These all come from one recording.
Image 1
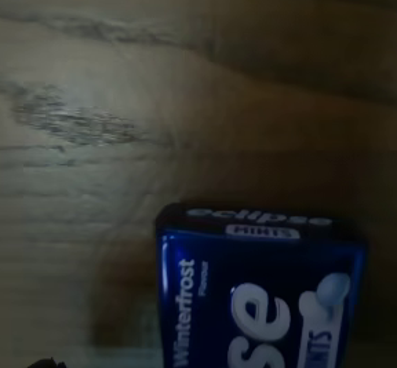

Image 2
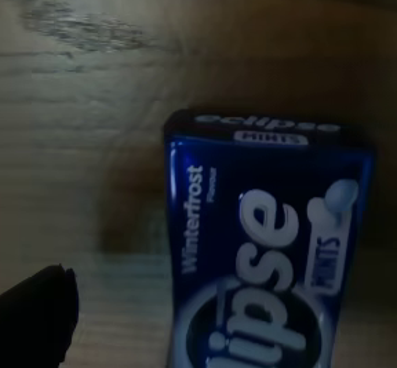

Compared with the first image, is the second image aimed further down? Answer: Yes
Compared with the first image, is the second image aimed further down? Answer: Yes
